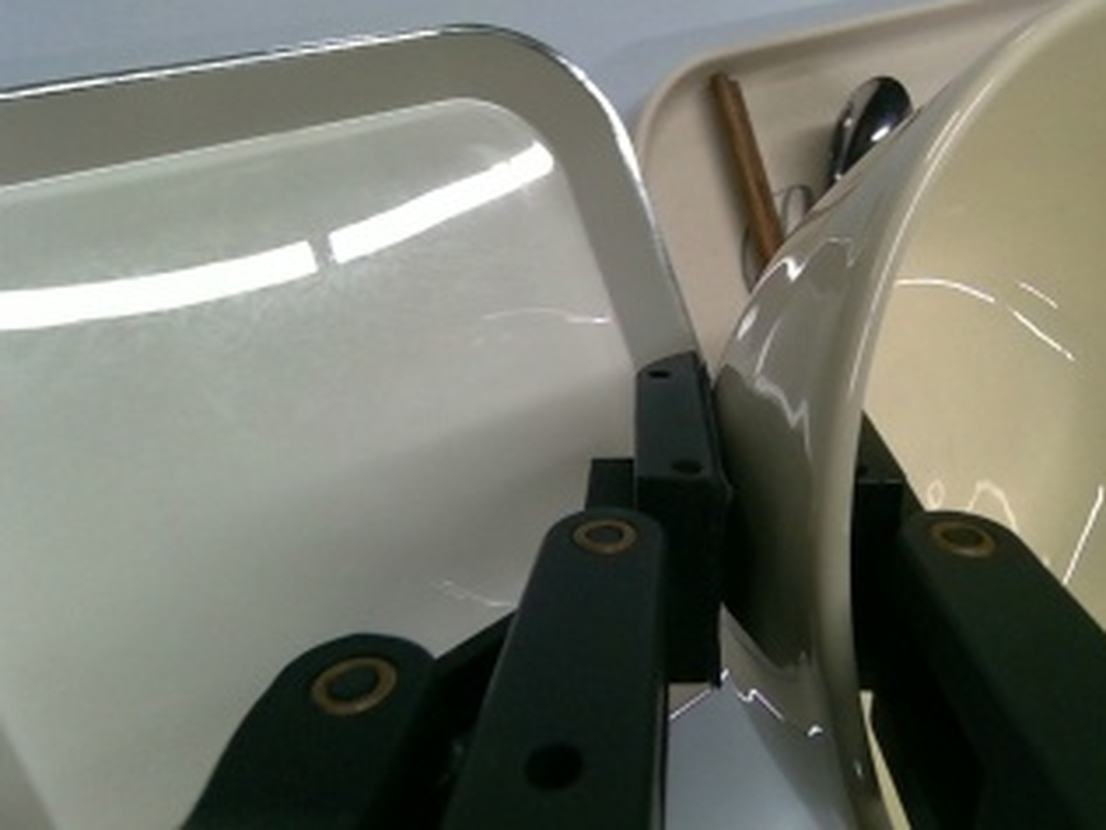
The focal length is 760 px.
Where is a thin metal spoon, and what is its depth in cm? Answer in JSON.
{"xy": [876, 110], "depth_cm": 19.3}
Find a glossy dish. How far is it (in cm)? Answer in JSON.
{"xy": [1083, 285], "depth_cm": 11.7}
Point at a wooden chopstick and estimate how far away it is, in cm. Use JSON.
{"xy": [747, 173], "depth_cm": 19.3}
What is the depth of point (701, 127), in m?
0.192
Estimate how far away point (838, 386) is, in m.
0.066
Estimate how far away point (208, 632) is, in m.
0.142
